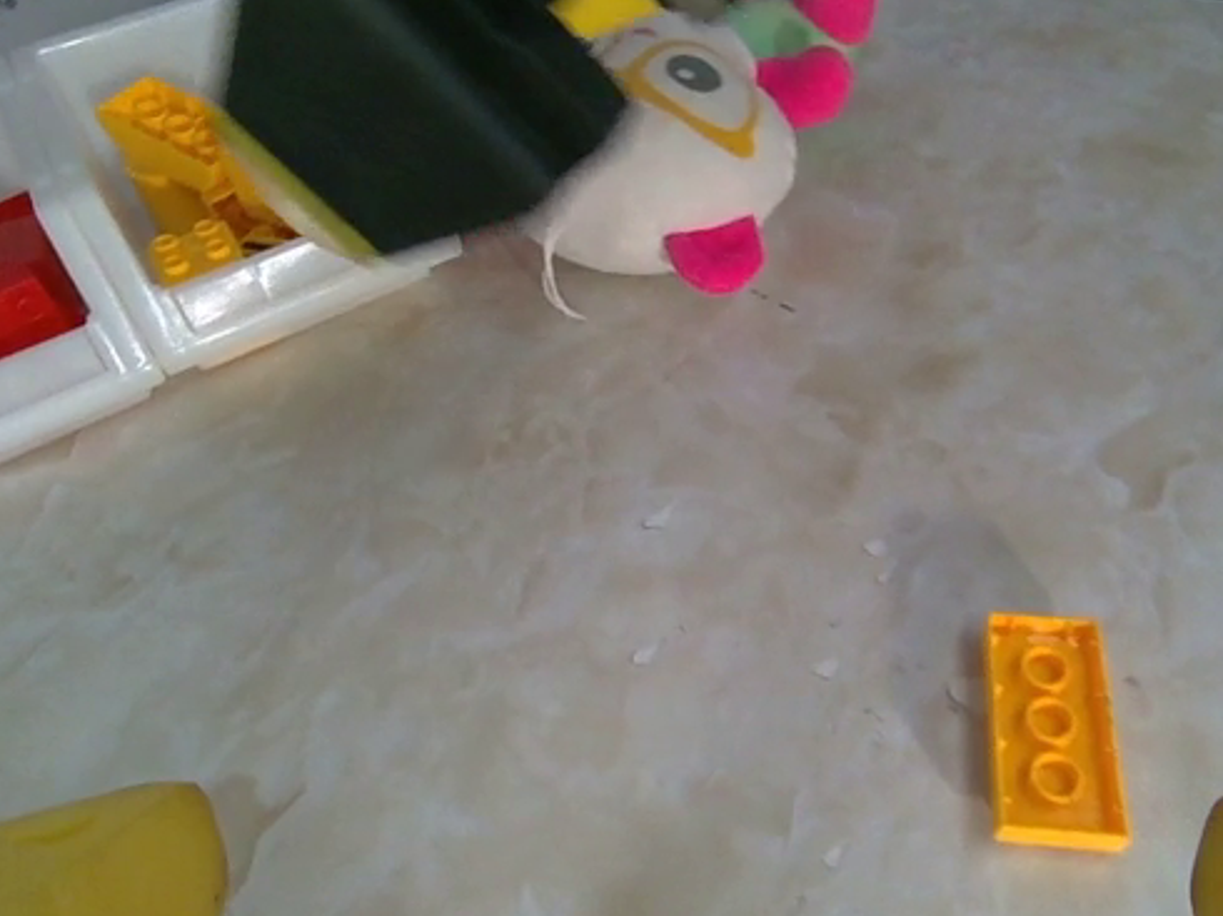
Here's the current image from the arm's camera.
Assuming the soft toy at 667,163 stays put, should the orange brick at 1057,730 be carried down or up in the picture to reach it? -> up
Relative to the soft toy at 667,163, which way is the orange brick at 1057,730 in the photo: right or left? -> right
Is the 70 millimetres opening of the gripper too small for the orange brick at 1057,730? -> no
